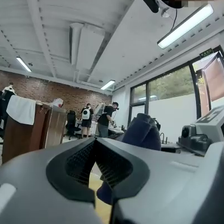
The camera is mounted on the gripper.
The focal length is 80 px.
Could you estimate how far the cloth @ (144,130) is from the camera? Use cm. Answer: 11.5 centimeters
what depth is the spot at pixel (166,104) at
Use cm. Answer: 240.8 centimeters
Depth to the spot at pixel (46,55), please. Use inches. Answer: 71.0 inches
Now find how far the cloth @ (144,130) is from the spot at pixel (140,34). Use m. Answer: 2.214 meters
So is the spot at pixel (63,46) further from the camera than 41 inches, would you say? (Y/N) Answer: Y
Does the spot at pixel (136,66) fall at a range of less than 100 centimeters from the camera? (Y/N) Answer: N
